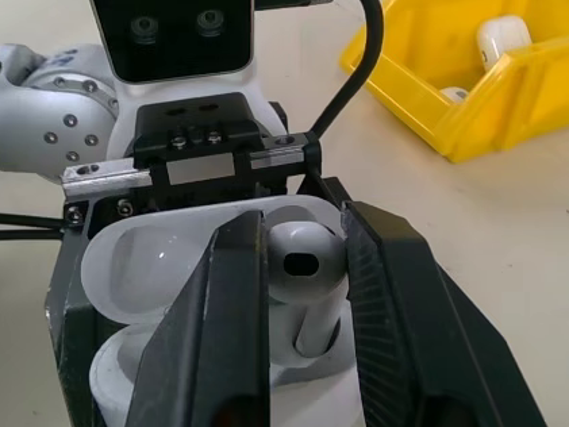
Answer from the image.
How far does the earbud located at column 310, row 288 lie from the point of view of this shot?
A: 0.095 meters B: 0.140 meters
A
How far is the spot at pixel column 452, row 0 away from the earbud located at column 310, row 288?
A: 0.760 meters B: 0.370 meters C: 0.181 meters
B
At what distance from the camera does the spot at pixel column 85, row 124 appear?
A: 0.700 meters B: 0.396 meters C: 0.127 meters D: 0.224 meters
D
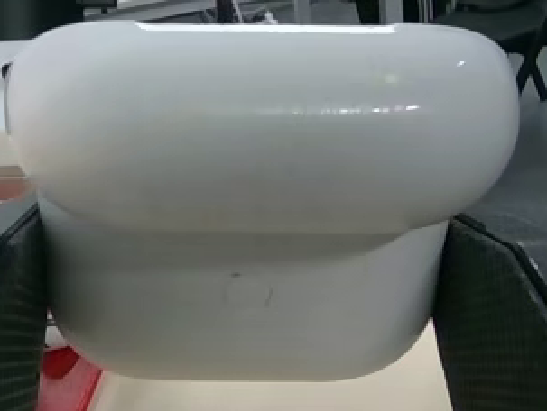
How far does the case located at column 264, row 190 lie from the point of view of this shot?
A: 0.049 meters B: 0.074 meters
B
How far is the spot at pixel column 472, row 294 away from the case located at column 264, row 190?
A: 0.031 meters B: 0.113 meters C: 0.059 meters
A
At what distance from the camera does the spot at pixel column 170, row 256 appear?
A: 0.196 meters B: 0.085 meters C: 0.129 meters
B
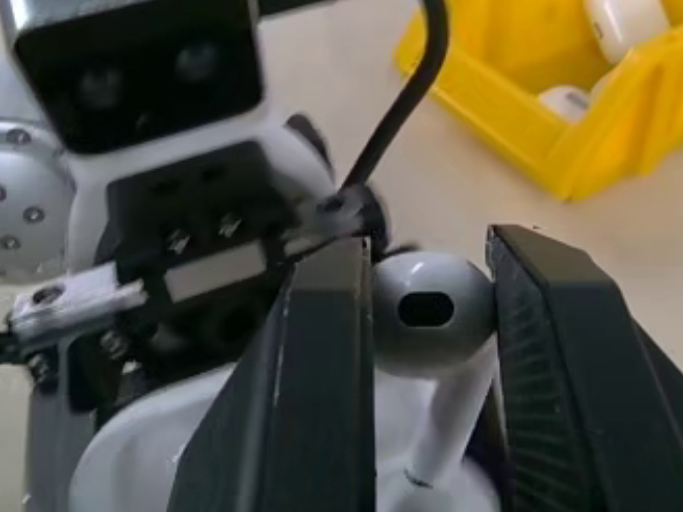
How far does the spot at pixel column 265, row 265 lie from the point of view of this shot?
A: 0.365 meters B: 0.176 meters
B
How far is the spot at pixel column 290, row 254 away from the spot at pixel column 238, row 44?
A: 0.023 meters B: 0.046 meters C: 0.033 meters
B
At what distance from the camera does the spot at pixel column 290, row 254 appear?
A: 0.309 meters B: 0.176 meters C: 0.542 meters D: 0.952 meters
B
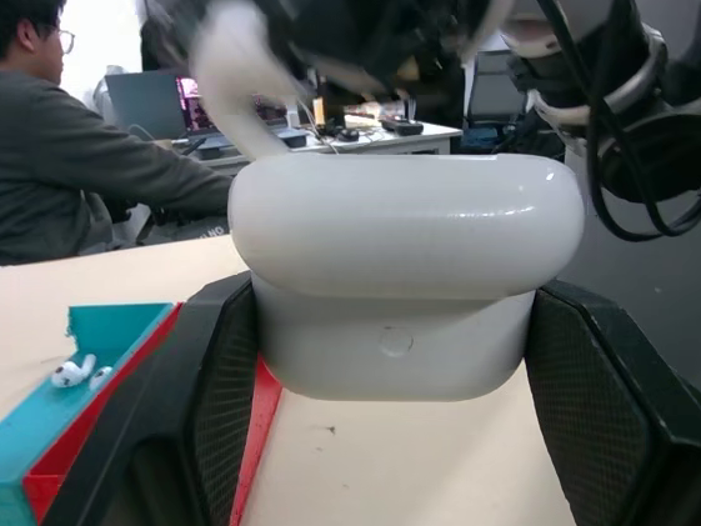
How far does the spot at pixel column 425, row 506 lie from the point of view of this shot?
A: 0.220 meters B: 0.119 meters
A
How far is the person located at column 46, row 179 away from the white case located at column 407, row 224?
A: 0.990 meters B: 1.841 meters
A
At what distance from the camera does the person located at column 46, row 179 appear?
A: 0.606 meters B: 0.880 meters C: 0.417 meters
B
